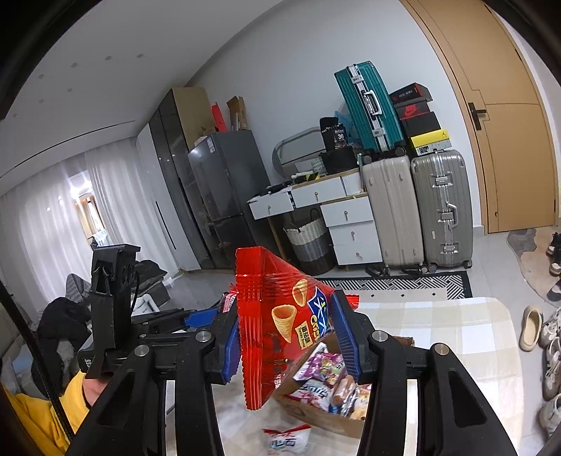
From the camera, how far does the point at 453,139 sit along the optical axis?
1.263 metres

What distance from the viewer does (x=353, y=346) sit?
0.076m

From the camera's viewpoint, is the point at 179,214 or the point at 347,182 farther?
the point at 179,214

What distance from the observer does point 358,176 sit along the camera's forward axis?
1437mm

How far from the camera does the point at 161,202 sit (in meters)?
3.089

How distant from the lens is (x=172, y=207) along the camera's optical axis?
2.991 m

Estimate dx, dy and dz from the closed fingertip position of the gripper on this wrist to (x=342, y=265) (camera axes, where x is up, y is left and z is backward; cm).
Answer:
(-16.7, -48.3, -185.7)

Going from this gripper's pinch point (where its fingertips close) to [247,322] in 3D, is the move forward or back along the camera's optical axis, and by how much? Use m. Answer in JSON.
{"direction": "back", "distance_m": 0.038}

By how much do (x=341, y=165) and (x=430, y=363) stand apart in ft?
5.282

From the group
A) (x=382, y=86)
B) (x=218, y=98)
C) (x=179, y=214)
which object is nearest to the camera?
(x=382, y=86)

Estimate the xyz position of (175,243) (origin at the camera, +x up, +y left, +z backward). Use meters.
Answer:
(-0.003, 1.971, -3.317)

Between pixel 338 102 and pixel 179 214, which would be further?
pixel 179 214

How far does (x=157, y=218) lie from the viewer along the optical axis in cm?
332.4

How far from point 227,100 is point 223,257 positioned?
2.077 metres

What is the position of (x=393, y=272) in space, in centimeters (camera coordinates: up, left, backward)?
(-23.3, -81.8, -157.4)

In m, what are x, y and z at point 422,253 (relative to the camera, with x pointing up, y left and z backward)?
(-0.077, -0.970, -1.382)

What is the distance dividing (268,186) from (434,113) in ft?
6.011

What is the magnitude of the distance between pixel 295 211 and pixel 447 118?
1.648m

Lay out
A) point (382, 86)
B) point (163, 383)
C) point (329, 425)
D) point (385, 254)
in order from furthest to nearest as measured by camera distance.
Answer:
point (385, 254)
point (382, 86)
point (329, 425)
point (163, 383)

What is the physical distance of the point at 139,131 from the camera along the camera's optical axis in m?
2.803

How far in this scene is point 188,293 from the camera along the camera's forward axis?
8.855 feet

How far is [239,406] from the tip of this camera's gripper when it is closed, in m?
0.450

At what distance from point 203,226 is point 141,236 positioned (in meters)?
1.493

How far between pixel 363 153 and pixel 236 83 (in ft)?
6.091

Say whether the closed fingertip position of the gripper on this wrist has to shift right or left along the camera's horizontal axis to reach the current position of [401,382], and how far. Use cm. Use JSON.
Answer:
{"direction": "right", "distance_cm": 3.5}

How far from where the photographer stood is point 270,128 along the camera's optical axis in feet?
6.968

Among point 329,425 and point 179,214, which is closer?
point 329,425
